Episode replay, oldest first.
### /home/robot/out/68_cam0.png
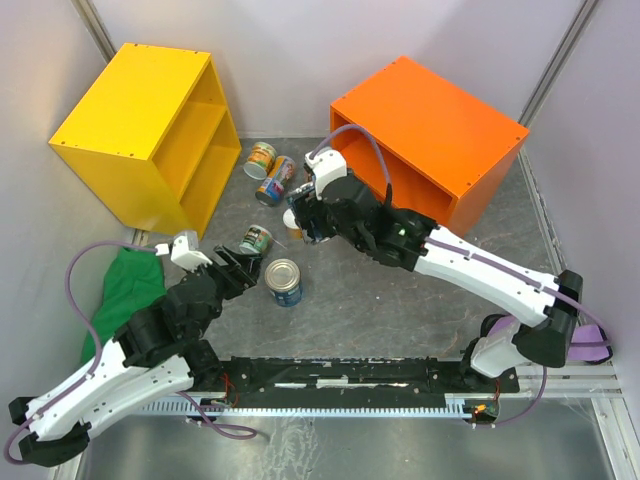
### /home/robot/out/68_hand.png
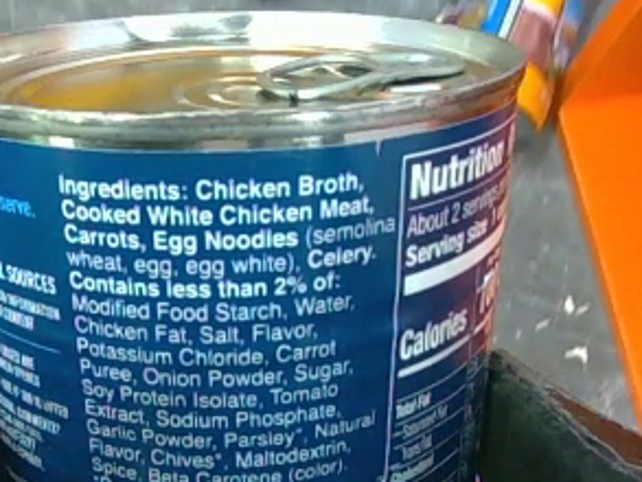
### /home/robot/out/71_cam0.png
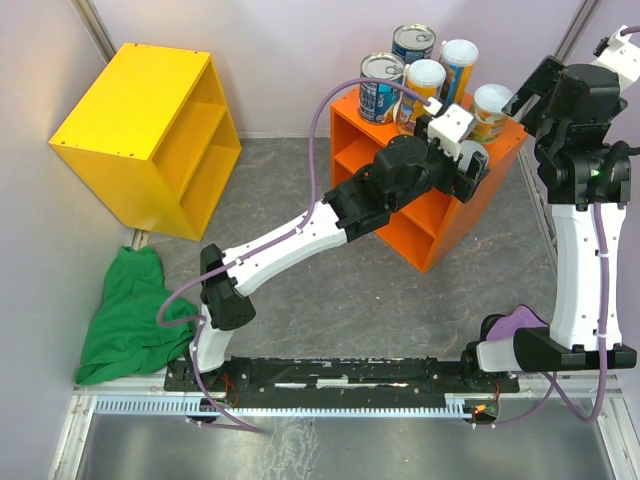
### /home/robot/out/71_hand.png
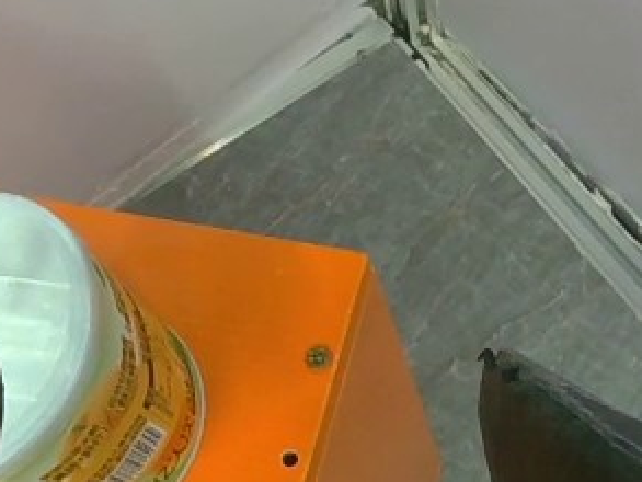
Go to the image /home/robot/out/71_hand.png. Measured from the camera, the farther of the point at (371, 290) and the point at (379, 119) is the point at (379, 119).
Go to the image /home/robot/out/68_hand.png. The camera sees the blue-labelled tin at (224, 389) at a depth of 10cm.
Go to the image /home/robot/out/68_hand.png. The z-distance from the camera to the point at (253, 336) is 10cm.
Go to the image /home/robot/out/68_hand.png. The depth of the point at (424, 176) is 10cm.
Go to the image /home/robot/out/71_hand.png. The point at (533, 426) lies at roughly 12cm from the camera.
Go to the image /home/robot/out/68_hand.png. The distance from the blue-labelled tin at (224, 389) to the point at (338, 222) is 2cm.
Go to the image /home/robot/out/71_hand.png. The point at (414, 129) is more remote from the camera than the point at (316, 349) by 44cm.
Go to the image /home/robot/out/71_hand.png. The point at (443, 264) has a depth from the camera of 65cm.
